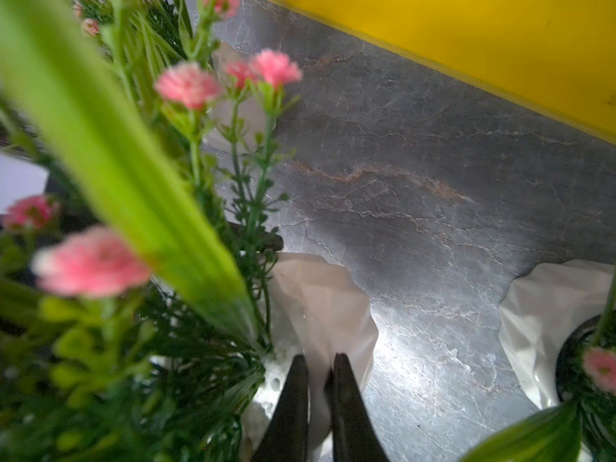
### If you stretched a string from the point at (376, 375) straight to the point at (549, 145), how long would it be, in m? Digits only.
0.216

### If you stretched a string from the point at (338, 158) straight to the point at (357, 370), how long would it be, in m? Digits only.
0.183

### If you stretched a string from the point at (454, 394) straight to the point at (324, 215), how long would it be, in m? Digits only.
0.177

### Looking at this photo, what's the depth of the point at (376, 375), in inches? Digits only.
9.3

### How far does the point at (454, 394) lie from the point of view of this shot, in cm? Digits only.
20.7

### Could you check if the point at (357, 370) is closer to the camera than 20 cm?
Yes.

